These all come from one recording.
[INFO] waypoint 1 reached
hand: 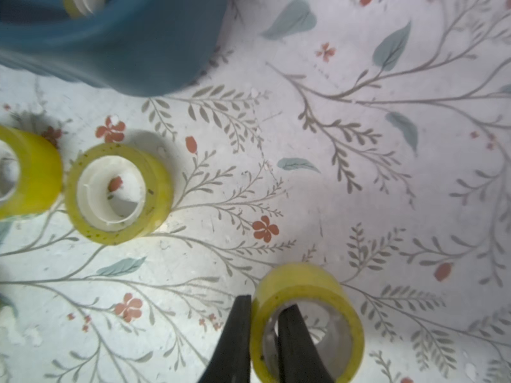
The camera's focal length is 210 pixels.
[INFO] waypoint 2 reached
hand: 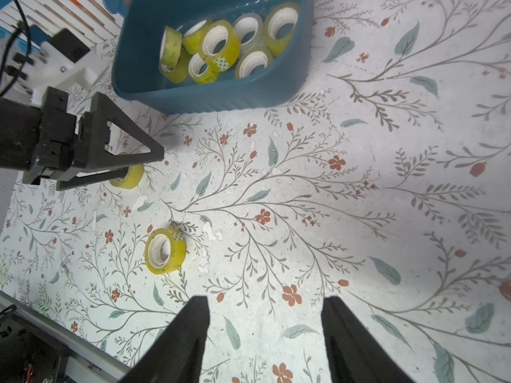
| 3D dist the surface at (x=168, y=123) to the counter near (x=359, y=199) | 267 millimeters. |
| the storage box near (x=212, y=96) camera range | 215 millimeters. |
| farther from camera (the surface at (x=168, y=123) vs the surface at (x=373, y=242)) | The surface at (x=168, y=123). |
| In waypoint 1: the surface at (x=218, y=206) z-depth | 125 millimeters. |
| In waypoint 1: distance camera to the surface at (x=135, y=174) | 128 millimeters. |
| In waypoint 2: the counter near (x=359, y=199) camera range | 189 millimeters. |
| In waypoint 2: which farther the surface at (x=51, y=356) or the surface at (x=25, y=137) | The surface at (x=51, y=356). |
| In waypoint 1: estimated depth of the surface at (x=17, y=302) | 131 millimeters. |
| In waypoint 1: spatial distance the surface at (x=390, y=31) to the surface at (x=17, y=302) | 262 millimeters. |
